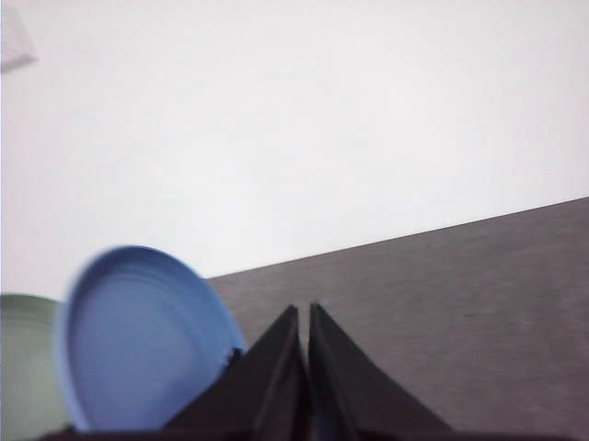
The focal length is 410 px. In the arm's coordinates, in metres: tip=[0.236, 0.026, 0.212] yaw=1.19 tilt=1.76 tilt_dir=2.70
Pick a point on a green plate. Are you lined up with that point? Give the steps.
Green plate: at (33, 411)
Spot straight below the gripper: below the image
Error right in the image ≈ -0.276 m
Error up in the image ≈ 0.211 m
Image right, in the arm's axes = (cos(yaw), sin(yaw)) = (cos(1.19), sin(1.19)) = (0.372, 0.928)
Image up, in the arm's axes = (-sin(yaw), cos(yaw)) = (-0.928, 0.372)
Move = error right × image right + error up × image up = -0.276 × (0.372, 0.928) + 0.211 × (-0.928, 0.372) = (-0.298, -0.178) m
Goal = tip + move = (0.236, 0.026) + (-0.298, -0.178) = (-0.062, -0.152) m
Distance to move = √((-0.298)² + (-0.178)²) = 0.347 m
Lined up (within 0.02 m)? 0.347 ≥ 0.02, so no
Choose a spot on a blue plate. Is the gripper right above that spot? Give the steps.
Blue plate: at (145, 337)
Spot straight below the gripper: below the image
Error right in the image ≈ -0.148 m
Error up in the image ≈ 0.194 m
Image right, in the arm's axes = (cos(yaw), sin(yaw)) = (cos(1.19), sin(1.19)) = (0.372, 0.928)
Image up, in the arm's axes = (-sin(yaw), cos(yaw)) = (-0.928, 0.372)
Move = error right × image right + error up × image up = -0.148 × (0.372, 0.928) + 0.194 × (-0.928, 0.372) = (-0.235, -0.065) m
Goal = tip + move = (0.236, 0.026) + (-0.235, -0.065) = (0.001, -0.039) m
Distance to move = √((-0.235)² + (-0.065)²) = 0.244 m
Lined up (within 0.02 m)? 0.244 ≥ 0.02, so no
